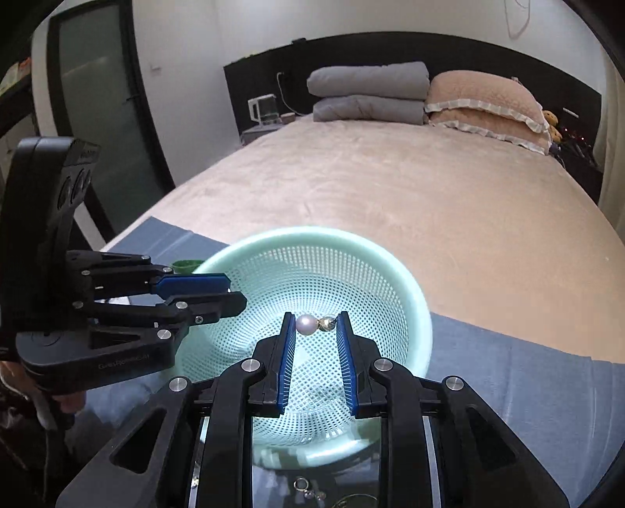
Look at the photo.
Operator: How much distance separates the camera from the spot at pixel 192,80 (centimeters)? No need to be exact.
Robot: Depth: 133 cm.
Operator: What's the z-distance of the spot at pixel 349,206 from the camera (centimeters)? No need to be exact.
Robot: 40 cm or so.
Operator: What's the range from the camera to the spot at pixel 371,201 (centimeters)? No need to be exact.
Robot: Somewhere near 41 cm.
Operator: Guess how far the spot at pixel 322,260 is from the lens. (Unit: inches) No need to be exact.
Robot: Looks like 9 in.
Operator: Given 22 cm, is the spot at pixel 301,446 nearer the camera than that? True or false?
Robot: True.
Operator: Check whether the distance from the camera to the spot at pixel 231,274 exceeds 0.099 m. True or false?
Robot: True.
